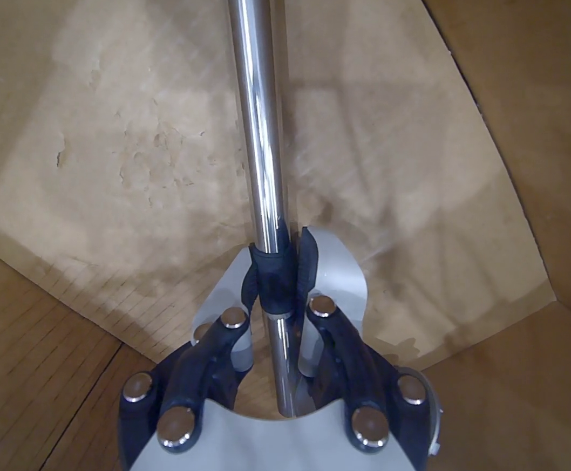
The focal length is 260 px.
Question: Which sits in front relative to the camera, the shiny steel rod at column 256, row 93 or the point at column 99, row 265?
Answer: the shiny steel rod at column 256, row 93

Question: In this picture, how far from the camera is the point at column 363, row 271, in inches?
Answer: roughly 5.5in

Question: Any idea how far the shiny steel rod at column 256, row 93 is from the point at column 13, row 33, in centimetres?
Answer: roughly 10.6cm

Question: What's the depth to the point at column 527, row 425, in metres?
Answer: roughly 0.110m

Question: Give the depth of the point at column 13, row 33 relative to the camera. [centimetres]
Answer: roughly 9.2cm

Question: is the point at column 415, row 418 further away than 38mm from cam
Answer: yes

